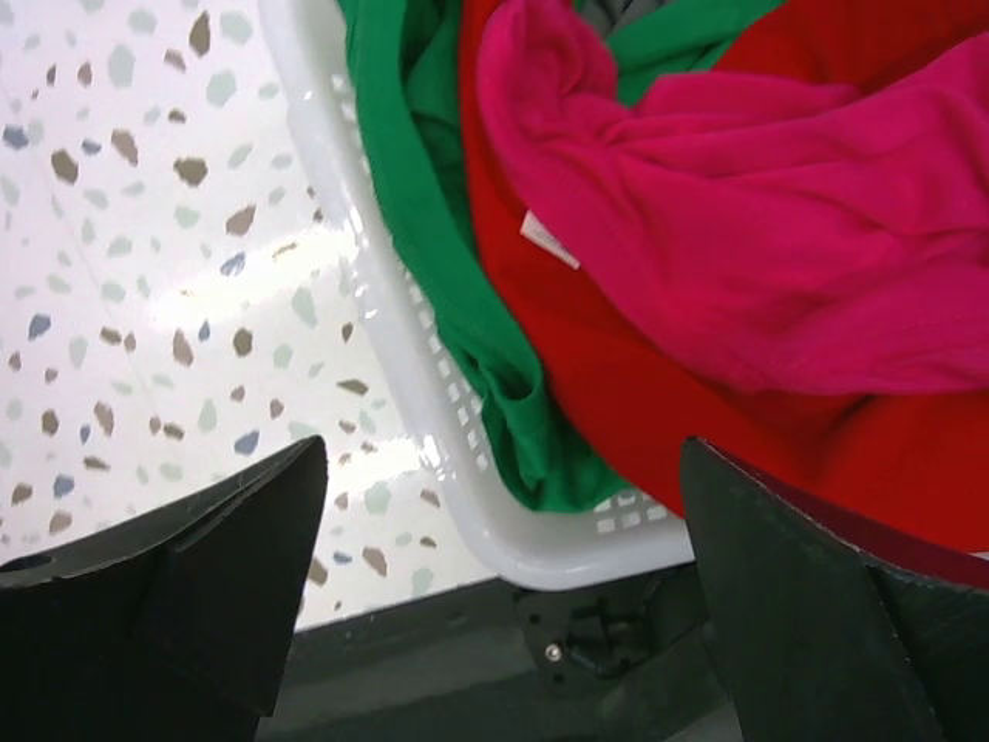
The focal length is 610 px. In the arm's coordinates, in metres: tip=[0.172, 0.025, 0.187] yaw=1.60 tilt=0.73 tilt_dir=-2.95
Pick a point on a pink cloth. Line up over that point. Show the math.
Pink cloth: pixel (788, 231)
Spot straight below the gripper: (530, 401)
Offset right in the picture ≈ 0.088 m
Offset up in the picture ≈ 0.059 m
Picture right, in the arm's axes = (cos(yaw), sin(yaw)) = (cos(1.60), sin(1.60)) = (-0.029, 1.000)
Picture up, in the arm's axes = (-sin(yaw), cos(yaw)) = (-1.000, -0.029)
Move = offset right × picture right + offset up × picture up = 0.088 × (-0.029, 1.000) + 0.059 × (-1.000, -0.029) = (-0.062, 0.086) m
Goal = tip + move = (0.172, 0.025) + (-0.062, 0.086) = (0.110, 0.111) m
Distance to move = √((-0.062)² + 0.086²) = 0.106 m
Lined up before the move (within 0.02 m)? 0.106 ≥ 0.02, so no
